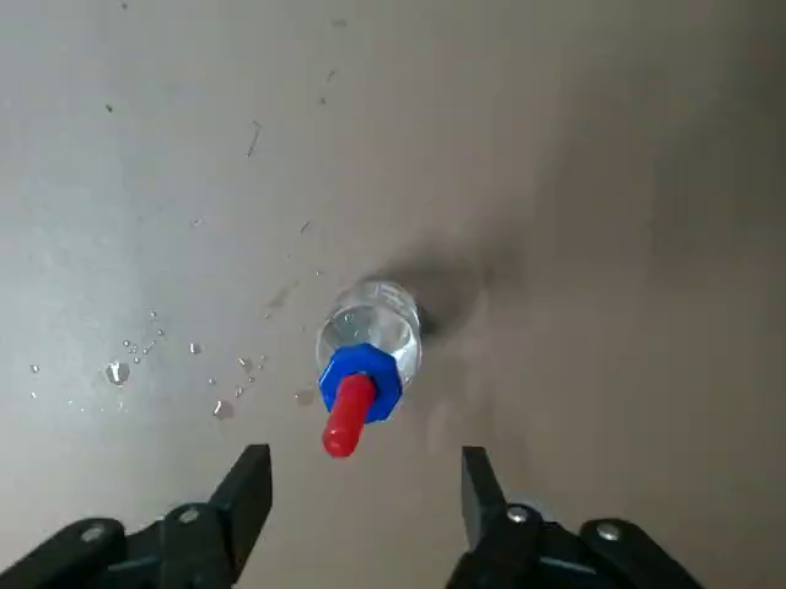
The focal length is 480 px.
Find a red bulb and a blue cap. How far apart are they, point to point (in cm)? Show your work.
Red bulb: at (356, 393), depth ≈ 19.0 cm
Blue cap: at (364, 358), depth ≈ 20.2 cm
Difference in the image plane ≈ 1.3 cm
Depth difference = 20.2 - 19.0 = 1.2 cm
Straight-line distance = √(difference in the image plane² + depth difference²) = √(1.3² + 1.2²) = 1.8 cm
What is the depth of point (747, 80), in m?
0.269
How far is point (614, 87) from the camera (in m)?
0.270
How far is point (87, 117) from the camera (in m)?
0.276
